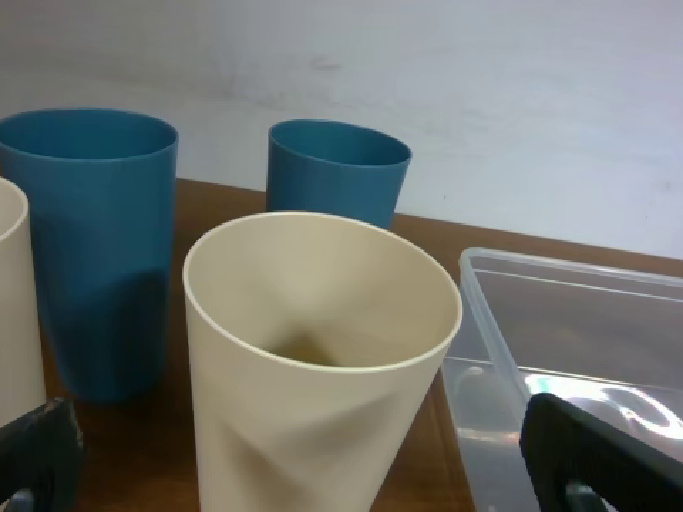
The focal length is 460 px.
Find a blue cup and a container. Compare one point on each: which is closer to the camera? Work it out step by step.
Blue cup: at (88, 204), depth ≈ 21.7 cm
Container: at (633, 342), depth ≈ 36.3 cm
Compare the depths: 21.7 < 36.3
Closer: blue cup
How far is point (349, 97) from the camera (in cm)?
56.0
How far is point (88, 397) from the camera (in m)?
0.292
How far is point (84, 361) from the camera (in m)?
0.275
